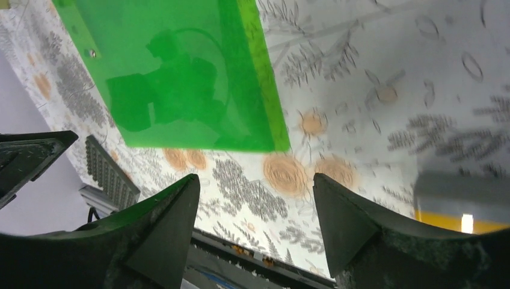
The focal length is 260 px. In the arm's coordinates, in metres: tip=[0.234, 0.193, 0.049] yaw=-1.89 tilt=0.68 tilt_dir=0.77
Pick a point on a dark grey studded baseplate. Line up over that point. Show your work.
Dark grey studded baseplate: at (117, 186)
Going straight down, the gripper lands at: (296, 142)
Offset right in the picture ~ -0.320 m
Offset up in the picture ~ -0.197 m
Picture right, in the arm's axes = (cos(yaw), sin(yaw)) = (cos(-1.89), sin(-1.89)) = (-0.314, -0.949)
Picture up, in the arm's axes = (-sin(yaw), cos(yaw)) = (0.949, -0.314)
Move = offset right * picture right + offset up * picture up = -0.320 * (-0.314, -0.949) + (-0.197) * (0.949, -0.314) = (-0.086, 0.366) m
Target = tip + move = (0.234, 0.193) + (-0.086, 0.366) = (0.148, 0.559) m
Length of the move = sqrt((-0.086)**2 + 0.366**2) = 0.376 m
Already lined up (within 0.02 m)? 0.376 >= 0.02, so no
